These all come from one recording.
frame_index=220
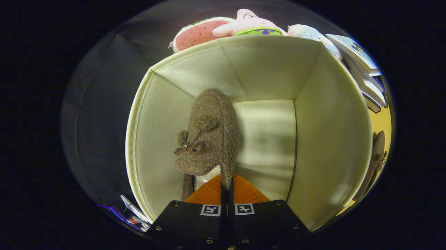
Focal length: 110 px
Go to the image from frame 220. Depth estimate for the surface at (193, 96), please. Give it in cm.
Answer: The surface at (193, 96) lies at roughly 18.6 cm from the camera.
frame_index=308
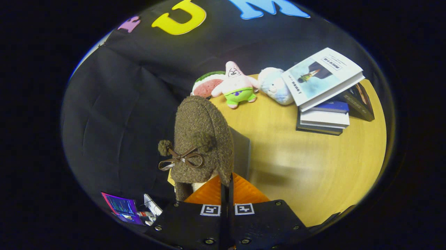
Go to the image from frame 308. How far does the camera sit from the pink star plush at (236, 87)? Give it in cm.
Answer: The distance from the camera to the pink star plush at (236, 87) is 43.5 cm.
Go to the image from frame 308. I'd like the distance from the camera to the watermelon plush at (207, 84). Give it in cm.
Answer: The image puts the watermelon plush at (207, 84) at a depth of 56.2 cm.
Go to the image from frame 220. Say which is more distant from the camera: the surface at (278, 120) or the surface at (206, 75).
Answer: Out of the surface at (278, 120) and the surface at (206, 75), the one further from the camera is the surface at (278, 120).
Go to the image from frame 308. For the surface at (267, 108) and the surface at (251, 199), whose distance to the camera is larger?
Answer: From the camera's viewpoint, the farther of the surface at (267, 108) and the surface at (251, 199) is the surface at (267, 108).
